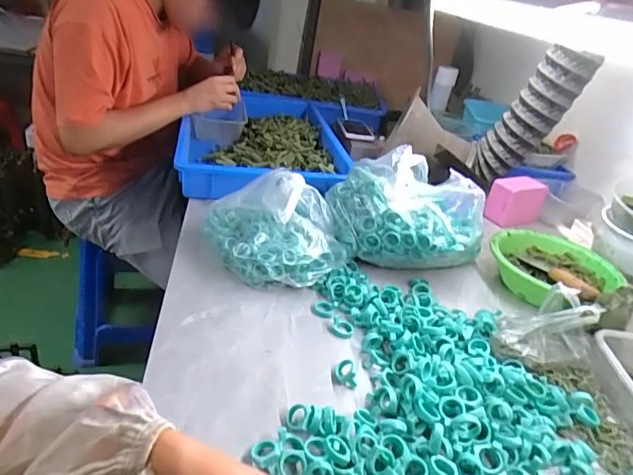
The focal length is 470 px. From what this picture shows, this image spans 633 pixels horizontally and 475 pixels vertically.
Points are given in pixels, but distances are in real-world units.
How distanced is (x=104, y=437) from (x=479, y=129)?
4.286ft

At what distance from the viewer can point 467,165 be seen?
3.664 feet

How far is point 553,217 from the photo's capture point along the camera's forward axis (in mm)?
1076

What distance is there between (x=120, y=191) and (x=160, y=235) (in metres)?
0.154

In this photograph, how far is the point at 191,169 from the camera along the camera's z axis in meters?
0.877

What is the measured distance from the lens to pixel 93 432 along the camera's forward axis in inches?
11.31

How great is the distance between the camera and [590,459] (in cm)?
53.2

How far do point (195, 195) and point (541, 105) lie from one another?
0.757m

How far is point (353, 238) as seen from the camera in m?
0.763

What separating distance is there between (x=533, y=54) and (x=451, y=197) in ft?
3.271

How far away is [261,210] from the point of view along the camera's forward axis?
0.779 meters

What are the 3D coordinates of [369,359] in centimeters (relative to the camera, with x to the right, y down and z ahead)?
(6.7, 15.6, 61.3)

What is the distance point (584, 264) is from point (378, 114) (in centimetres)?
76.6

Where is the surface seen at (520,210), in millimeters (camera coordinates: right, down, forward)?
(437, -59, 1053)

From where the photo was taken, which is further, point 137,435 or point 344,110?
point 344,110

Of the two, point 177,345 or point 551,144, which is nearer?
point 177,345

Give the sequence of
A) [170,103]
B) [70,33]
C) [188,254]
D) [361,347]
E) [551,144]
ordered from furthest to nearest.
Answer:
[551,144] → [170,103] → [70,33] → [188,254] → [361,347]

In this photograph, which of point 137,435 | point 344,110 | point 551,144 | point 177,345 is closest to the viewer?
point 137,435

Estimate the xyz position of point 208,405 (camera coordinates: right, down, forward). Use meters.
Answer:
(-0.118, 0.182, 0.501)

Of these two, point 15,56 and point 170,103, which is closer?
point 170,103

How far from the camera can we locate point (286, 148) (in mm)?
1111

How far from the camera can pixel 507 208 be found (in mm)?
1042

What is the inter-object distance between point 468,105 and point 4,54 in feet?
6.411
